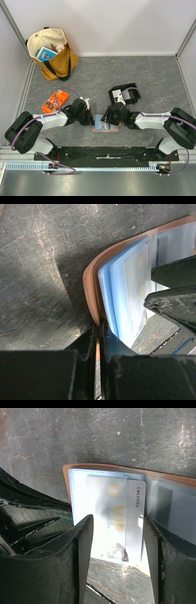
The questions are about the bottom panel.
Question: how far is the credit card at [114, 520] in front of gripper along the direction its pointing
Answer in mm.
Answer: 7 mm

